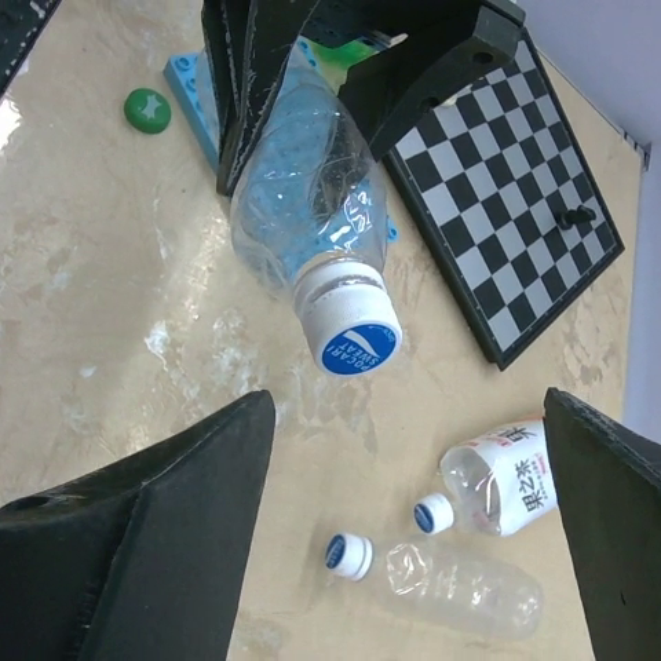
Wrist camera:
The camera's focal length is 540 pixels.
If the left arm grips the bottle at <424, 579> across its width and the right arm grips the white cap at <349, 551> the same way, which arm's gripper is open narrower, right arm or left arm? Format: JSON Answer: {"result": "right arm"}
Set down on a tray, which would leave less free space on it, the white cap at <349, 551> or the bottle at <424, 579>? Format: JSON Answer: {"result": "the bottle"}
